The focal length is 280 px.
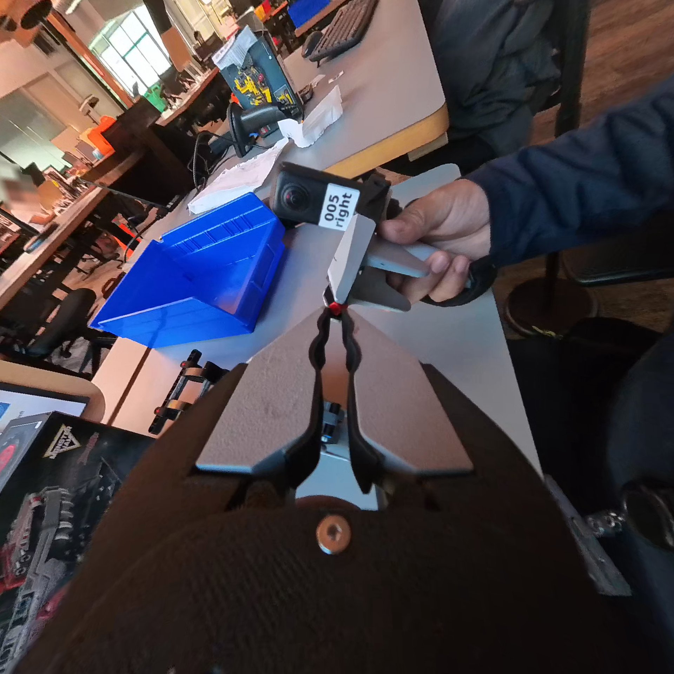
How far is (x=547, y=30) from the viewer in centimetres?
70.1

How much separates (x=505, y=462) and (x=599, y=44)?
2.473 m

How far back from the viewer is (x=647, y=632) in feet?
0.544

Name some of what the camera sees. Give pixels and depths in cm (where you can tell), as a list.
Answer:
- Lego box [54,492]: 24.5 cm
- grey table [437,339]: 27.2 cm
- small red Lego pin [335,308]
- blue bin [193,277]: 63.0 cm

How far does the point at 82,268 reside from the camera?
14.613ft

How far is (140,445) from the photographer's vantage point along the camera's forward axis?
313mm

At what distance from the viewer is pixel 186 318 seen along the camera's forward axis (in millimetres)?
395

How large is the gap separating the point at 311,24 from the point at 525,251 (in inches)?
102.92

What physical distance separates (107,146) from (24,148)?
1.906 m

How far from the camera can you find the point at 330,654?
3.8cm

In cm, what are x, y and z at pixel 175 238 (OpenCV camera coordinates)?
(-31.6, -19.2, 55.2)

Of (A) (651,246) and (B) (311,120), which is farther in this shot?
(B) (311,120)

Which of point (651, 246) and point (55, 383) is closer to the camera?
point (651, 246)

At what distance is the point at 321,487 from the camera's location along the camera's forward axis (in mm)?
249

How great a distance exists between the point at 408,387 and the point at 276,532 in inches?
2.03

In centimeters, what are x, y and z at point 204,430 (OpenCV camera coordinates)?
(-3.4, 2.4, 7.3)

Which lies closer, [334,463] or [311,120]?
[334,463]

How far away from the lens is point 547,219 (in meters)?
0.231
